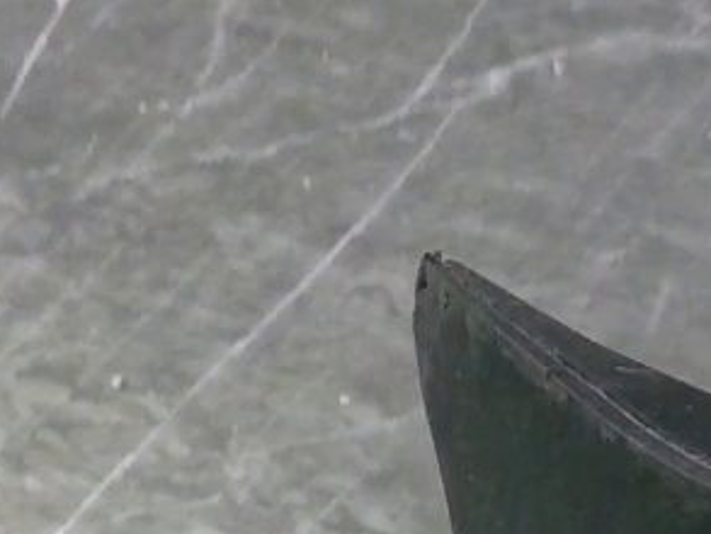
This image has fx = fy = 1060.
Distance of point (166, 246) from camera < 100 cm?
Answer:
yes
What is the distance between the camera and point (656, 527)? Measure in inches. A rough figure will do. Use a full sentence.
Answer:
Relative to the camera, point (656, 527) sits at a depth of 3 in.
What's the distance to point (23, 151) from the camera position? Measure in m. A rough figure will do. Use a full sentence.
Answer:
In camera coordinates, point (23, 151) has a depth of 0.51 m.
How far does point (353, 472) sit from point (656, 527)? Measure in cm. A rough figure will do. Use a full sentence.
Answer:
Taking depth into account, point (656, 527) and point (353, 472) are 37 cm apart.
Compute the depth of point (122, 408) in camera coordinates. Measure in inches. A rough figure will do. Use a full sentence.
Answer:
From the viewpoint of this photo, point (122, 408) is 18 in away.
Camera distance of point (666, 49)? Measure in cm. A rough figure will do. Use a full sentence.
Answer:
Measured from the camera, point (666, 49) is 55 cm away.
